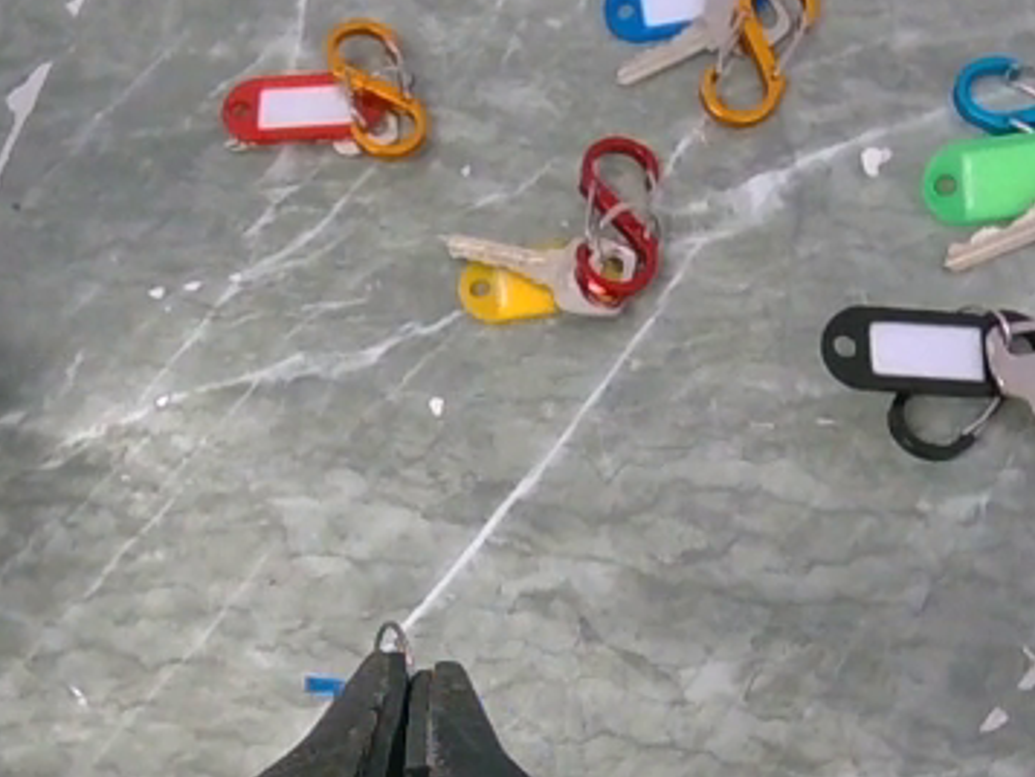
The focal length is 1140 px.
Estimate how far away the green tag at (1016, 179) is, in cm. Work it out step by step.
True span ~ 2.3 cm
Endpoints: (1011, 133), (1021, 216)
Span in the image = sqrt((1021 - 1011)**2 + (216 - 133)**2) = 84 px
Depth = focal length * true span / span in the image = 1140 * 2.3 / 84 = 31.2 cm
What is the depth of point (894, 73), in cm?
32.6
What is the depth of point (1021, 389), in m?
0.285
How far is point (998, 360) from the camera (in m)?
0.285
